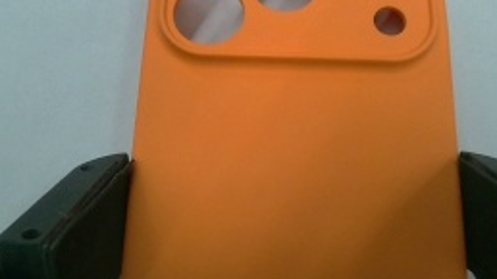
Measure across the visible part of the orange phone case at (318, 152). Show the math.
Real size ≈ 6.7 cm
Edge pixels: (133, 152), (455, 152)
Apparent size = 455 − 133 = 322 px
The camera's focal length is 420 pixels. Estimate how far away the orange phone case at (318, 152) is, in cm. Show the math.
Distance = focal length × real size / apparent size = 420 × 6.7 / 322 = 8.7 cm
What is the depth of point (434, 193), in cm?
8.5
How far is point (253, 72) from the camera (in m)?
0.090
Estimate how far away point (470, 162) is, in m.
0.084
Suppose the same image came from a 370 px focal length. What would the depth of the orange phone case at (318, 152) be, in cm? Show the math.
Distance = focal length × real size / apparent size = 370 × 6.7 / 322 = 7.7 cm
